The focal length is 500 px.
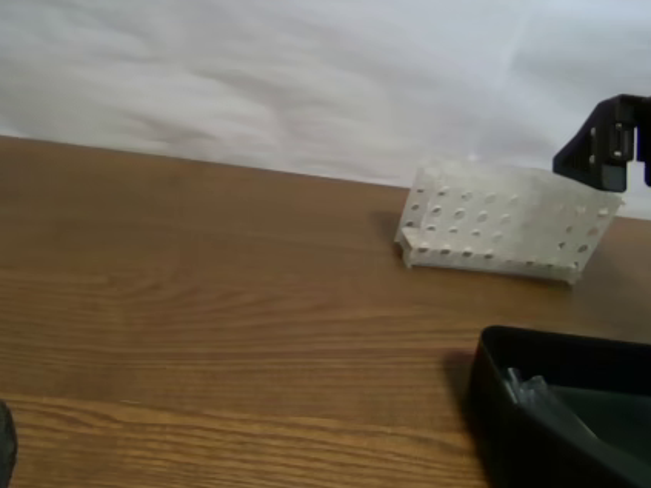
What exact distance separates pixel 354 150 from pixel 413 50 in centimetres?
13.0

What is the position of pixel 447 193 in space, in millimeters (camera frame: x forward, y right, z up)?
(471, 108, 46)

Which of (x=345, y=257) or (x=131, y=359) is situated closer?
(x=131, y=359)

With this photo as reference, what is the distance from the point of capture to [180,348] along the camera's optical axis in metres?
0.340

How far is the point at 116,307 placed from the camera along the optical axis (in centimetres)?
36.0

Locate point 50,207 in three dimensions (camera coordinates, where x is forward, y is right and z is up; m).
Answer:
(0.457, -0.270, 0.037)

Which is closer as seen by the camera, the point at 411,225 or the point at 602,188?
the point at 602,188

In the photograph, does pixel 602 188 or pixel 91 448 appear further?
pixel 602 188

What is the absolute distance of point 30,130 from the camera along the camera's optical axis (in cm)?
57.3

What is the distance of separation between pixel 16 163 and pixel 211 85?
0.787 feet

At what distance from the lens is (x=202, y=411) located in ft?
0.982

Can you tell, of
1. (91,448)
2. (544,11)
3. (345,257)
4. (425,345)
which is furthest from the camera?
(544,11)

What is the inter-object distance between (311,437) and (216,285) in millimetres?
158

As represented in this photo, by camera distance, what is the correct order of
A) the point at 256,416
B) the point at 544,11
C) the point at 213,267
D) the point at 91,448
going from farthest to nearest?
the point at 544,11, the point at 213,267, the point at 256,416, the point at 91,448

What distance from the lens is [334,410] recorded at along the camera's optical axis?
32.5 cm

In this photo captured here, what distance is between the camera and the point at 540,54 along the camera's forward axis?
23.75 inches

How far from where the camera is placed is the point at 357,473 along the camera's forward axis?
28.9 centimetres

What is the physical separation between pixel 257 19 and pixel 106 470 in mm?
472

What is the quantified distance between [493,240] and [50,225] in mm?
418

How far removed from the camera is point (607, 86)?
2.073 feet

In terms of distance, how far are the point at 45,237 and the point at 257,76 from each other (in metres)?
0.301

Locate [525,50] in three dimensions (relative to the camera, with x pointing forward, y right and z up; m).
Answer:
(0.598, 0.222, 0.218)

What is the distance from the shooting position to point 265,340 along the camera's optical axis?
0.366 meters
